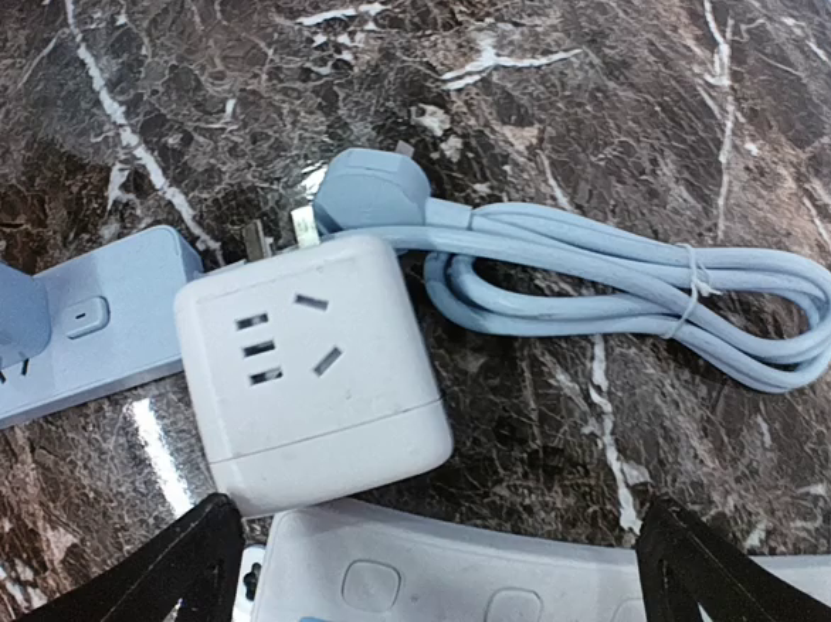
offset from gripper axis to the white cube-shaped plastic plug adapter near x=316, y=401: Left by 2.7 centimetres, then up by 2.1 centimetres
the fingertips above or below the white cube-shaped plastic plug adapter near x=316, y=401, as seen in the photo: Below
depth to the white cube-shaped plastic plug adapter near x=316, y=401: 10.1 centimetres
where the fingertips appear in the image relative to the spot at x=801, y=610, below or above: Above
